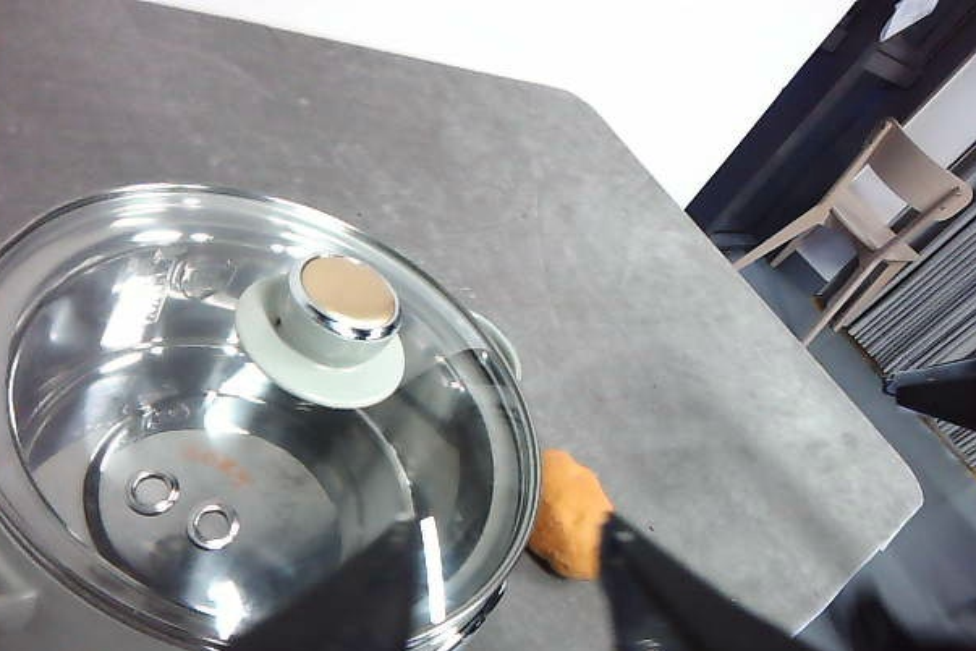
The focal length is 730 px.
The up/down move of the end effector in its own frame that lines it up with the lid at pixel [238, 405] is 7.8cm down.
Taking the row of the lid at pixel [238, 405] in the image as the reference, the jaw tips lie below it.
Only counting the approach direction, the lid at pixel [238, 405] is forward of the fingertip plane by 26.0cm.
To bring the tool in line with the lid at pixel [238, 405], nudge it left.
